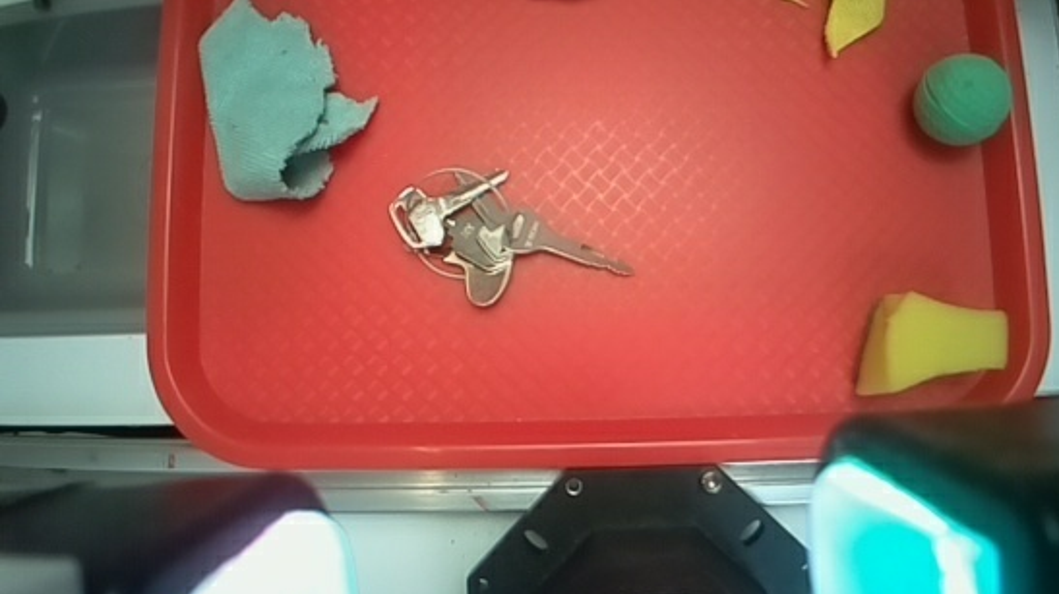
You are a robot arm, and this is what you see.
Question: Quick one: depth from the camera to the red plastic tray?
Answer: ~29.8 cm

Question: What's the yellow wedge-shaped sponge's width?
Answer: ~3.7 cm

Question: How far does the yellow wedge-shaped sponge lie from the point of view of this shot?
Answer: ~28.3 cm

